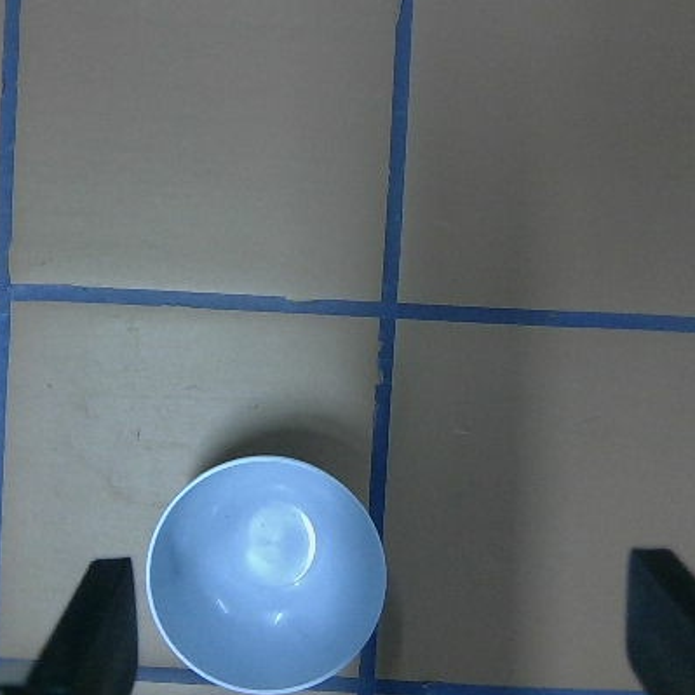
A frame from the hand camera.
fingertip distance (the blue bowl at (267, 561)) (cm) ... 37.0
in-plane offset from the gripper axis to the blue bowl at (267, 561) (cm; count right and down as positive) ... -4.4, 15.7
